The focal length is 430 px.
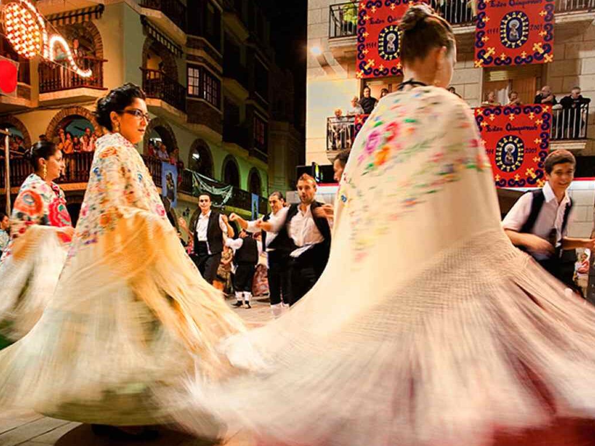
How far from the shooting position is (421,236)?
1248mm

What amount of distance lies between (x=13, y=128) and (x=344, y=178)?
737 inches

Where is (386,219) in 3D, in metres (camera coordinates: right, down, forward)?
(0.27, -0.01, 1.30)

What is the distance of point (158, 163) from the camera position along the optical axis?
50.5ft

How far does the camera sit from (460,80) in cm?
1062

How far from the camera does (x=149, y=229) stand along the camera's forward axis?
2095 mm

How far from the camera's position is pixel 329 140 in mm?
11129

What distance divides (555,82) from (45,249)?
450 inches

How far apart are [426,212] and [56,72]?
17.3 m

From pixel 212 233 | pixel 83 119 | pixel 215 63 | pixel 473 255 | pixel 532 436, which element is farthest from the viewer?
pixel 215 63

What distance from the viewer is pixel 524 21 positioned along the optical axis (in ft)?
30.8

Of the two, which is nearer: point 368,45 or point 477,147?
point 477,147

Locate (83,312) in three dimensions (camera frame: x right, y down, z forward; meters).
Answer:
(-0.98, 0.41, 1.97)

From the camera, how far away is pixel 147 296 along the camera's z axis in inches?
79.0

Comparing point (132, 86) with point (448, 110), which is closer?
point (448, 110)

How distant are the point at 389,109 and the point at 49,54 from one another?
6554 mm

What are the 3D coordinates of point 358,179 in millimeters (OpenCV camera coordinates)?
(205, -148, 1434)

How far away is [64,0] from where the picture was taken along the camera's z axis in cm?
1491

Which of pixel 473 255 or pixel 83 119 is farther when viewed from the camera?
pixel 83 119

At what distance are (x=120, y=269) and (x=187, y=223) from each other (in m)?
16.5

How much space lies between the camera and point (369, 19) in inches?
399

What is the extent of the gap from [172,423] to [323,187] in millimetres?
9304

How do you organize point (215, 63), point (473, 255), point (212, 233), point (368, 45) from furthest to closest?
point (215, 63) > point (368, 45) > point (212, 233) > point (473, 255)
